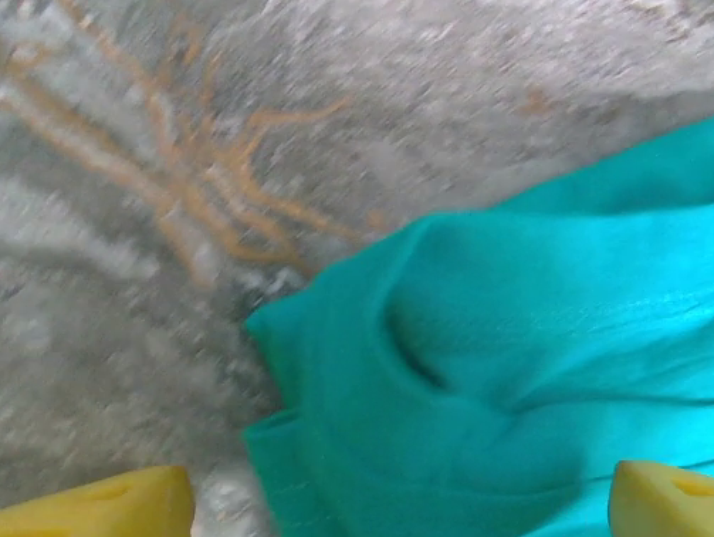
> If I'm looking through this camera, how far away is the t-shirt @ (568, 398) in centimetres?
roughly 9.5 centimeters
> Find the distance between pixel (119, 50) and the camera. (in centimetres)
roughly 9.8 centimeters
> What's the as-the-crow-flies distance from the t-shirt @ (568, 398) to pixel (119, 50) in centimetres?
roughly 9.8 centimeters
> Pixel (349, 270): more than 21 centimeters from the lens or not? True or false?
false
